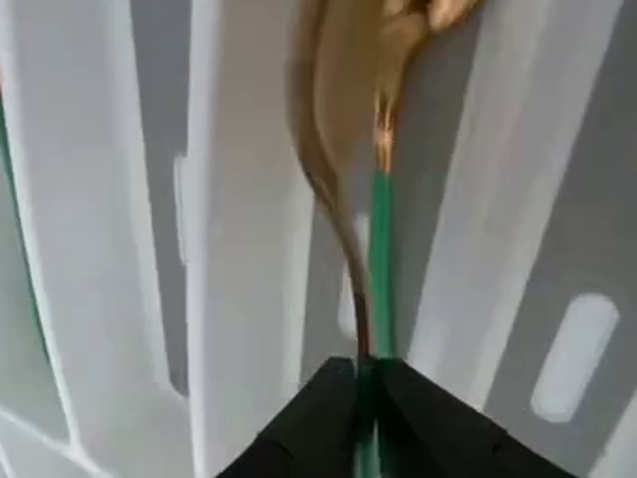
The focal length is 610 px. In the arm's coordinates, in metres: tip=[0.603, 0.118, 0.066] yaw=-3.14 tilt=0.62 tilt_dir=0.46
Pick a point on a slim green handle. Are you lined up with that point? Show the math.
Slim green handle: pixel (383, 255)
Going straight down, the gripper lands at: (482, 245)
Error right in the picture ~ -0.024 m
Error up in the picture ~ -0.009 m
Picture right, in the arm's axes = (cos(yaw), sin(yaw)) = (cos(-3.14), sin(-3.14)) = (-1.000, -0.002)
Picture up, in the arm's axes = (-sin(yaw), cos(yaw)) = (0.002, -1.000)
Move = error right * picture right + error up * picture up = -0.024 * (-1.000, -0.002) + (-0.009) * (0.002, -1.000) = (0.024, 0.009) m
Goal = tip + move = (0.603, 0.118) + (0.024, 0.009) = (0.627, 0.127) m
Length of the move = sqrt(0.024**2 + 0.009**2) = 0.026 m
Lined up (within 0.02 m)? 0.026 >= 0.02, so no
